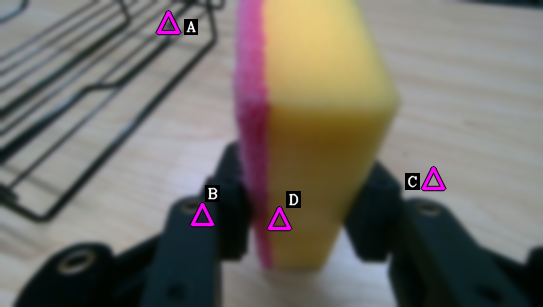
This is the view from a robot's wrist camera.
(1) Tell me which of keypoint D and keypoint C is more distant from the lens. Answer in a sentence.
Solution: My answer is keypoint C.
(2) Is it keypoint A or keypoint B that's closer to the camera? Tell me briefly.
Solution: Keypoint B, it seems.
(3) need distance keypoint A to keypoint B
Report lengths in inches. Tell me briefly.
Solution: Around 11.1 in.
